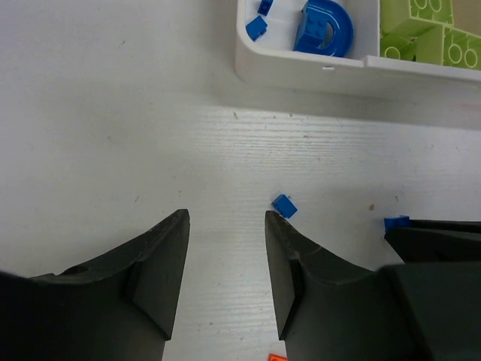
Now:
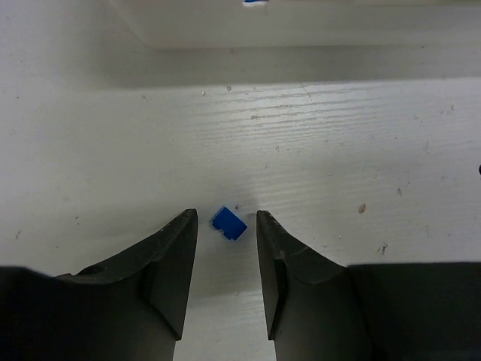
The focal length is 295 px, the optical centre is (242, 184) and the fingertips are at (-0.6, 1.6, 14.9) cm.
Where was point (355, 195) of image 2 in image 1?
[367, 197]
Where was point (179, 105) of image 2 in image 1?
[258, 122]
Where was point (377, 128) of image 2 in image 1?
[384, 154]
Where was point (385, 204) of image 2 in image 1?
[386, 206]
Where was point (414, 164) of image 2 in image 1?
[406, 180]
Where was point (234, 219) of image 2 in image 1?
[288, 203]
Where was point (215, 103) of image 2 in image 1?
[281, 124]
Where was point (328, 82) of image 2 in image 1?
[354, 119]
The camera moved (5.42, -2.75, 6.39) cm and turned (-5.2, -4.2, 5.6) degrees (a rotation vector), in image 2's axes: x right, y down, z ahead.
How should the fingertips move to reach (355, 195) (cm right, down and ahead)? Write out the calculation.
Match in image 1: (367, 197)
Lens distortion: small
With the camera's turn undone = (367, 197) rotated by (5.2, 4.2, -5.6) degrees = (393, 156)
Shift in y = 156 - 195 = -39 px
Pixels from centre = 156 - 184 = -28 px
Depth = (focal length * move down - pixels from centre * move ahead) / shift = (295 * (-2.75) - (-28) * 6.39) / (-39) = (-811.25 - (-178.92)) / (-39) = -632.33 / (-39) = 16.2 cm
Right of the camera = (x - centre x) * depth / focal length = (355 - 242) * 16.2 / 295 = 6.2 cm
Down from the camera = (y - centre y) * depth / focal length = (195 - 184) * 16.2 / 295 = 0.6 cm
From the fingertips = (right, down, depth) - fingertips = (6.2, 0.6, 16.2) - (-0.6, 1.6, 14.9) = (6.8, -1.0, 1.3) cm
Between the fingers? no
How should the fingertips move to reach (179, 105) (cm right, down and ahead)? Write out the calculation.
Match in image 1: (258, 122)
Lens distortion: small
With the camera's turn undone = (258, 122) rotated by (5.2, 4.2, -5.6) degrees = (273, 91)
Shift in x = 273 - 179 = 94 px
Pixels from centre = 273 - 242 = 31 px
Depth = (focal length * move right - pixels from centre * move ahead) / shift = (295 * 5.42 - 31 * 6.39) / 94 = (1598.9 - 198.09) / 94 = 1400.81 / 94 = 14.9 cm
Right of the camera = (x - centre x) * depth / focal length = (179 - 242) * 14.9 / 295 = -3.2 cm
Down from the camera = (y - centre y) * depth / focal length = (105 - 184) * 14.9 / 295 = -4.0 cm
From the fingertips = (right, down, depth) - fingertips = (-3.2, -4.0, 14.9) - (-0.6, 1.6, 14.9) = (-2.6, -5.6, 0.0) cm
Between the fingers? no
